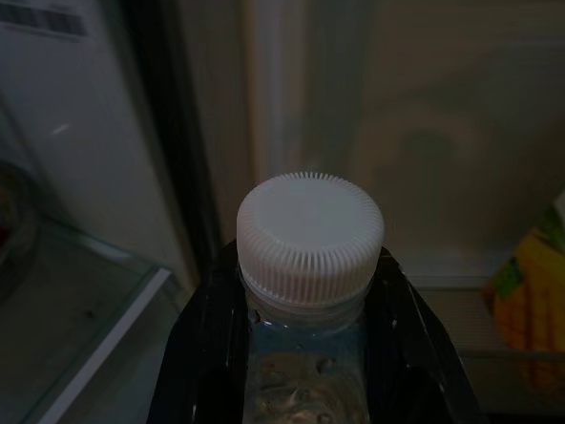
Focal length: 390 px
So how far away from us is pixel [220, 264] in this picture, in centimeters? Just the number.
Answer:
8.0
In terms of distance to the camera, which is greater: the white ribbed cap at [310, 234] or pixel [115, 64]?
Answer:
pixel [115, 64]
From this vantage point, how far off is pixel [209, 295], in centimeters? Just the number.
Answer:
7.3
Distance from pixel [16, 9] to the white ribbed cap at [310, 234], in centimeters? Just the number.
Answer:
27.6
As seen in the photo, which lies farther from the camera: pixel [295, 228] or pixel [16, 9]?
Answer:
pixel [16, 9]
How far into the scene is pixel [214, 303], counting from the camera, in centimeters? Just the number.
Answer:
7.1
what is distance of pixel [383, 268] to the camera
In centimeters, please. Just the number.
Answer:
8.0
